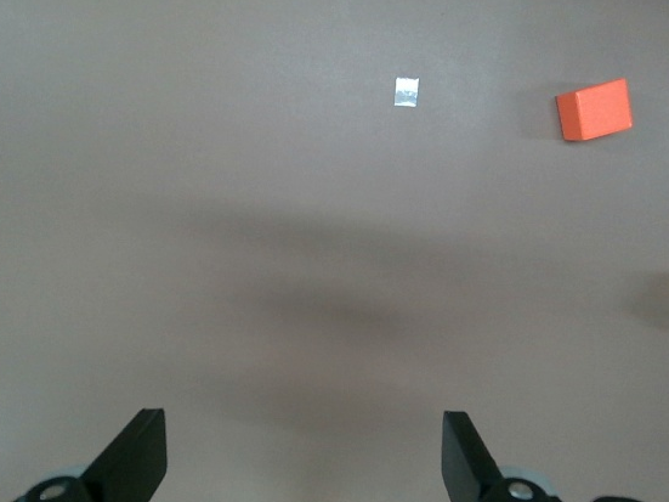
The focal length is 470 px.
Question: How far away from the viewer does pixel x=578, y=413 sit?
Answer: 58.8 centimetres

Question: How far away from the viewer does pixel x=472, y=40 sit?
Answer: 49.3 centimetres

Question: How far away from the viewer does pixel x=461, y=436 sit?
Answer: 13.0 centimetres

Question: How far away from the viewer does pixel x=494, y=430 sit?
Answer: 60.0 centimetres

